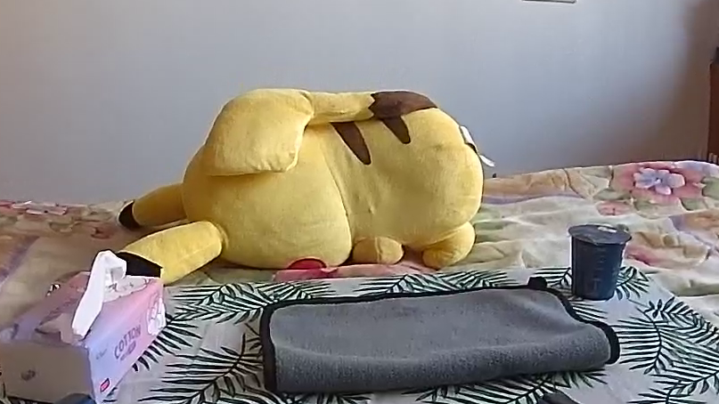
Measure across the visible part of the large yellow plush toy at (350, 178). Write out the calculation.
Physical size ≈ 44.0 cm
Edge pixels: (159, 189), (481, 171)
Size in pixels = √((481 - 159)² + (189 - 171)²) = 323 px
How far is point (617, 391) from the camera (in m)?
0.463
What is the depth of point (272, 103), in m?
0.782
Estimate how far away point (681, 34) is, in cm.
171.4
